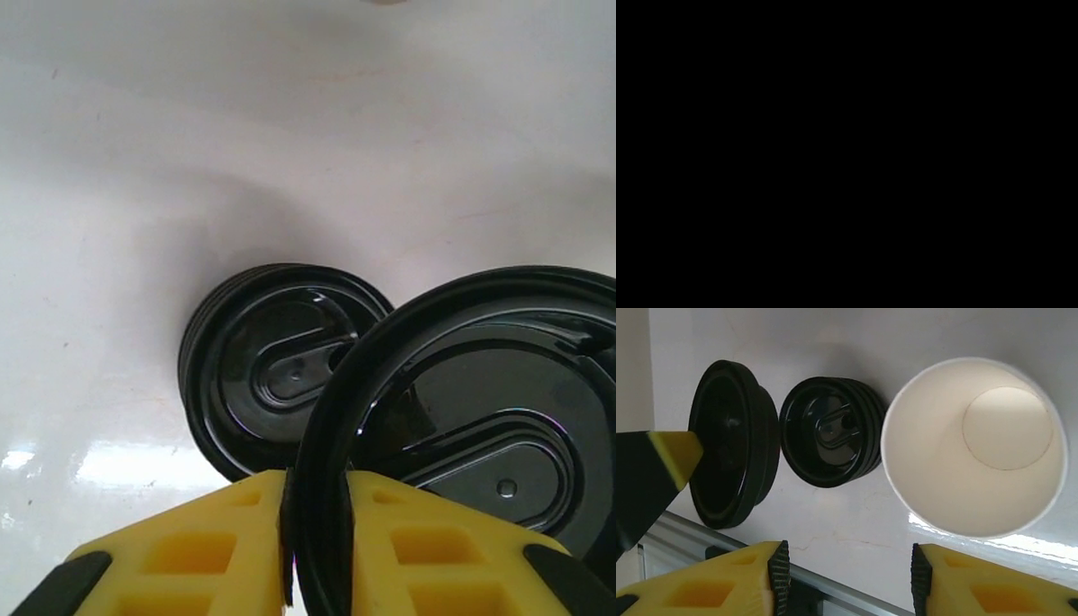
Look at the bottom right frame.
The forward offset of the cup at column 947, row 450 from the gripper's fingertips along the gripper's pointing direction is 148 millimeters.
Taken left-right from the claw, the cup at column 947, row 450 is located 68 millimeters right.
